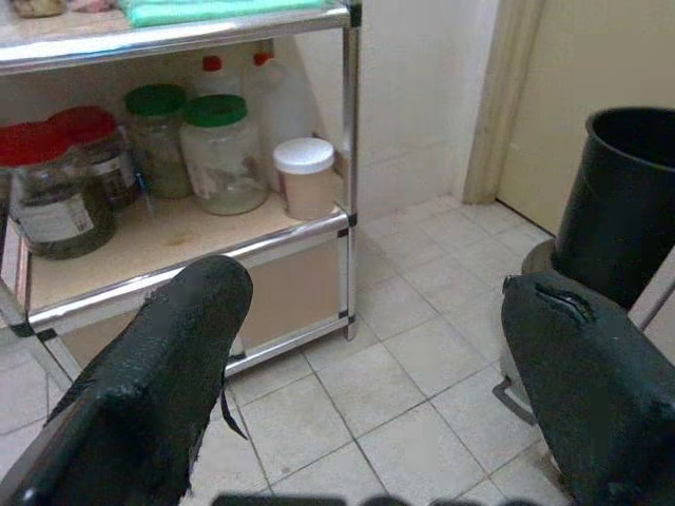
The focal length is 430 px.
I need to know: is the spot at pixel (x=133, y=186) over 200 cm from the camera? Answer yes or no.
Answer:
no
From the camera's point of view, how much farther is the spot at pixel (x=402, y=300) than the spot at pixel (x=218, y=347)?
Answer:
104.3 cm
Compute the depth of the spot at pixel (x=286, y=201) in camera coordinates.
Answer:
81.3 cm
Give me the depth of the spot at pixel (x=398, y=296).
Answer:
114.0 cm
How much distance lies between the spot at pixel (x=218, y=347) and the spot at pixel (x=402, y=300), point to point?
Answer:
106.5 cm
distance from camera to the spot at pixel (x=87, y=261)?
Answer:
73.1 cm
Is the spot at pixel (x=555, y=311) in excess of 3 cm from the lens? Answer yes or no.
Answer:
yes
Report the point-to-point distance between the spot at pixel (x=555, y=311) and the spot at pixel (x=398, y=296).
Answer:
107.6 cm
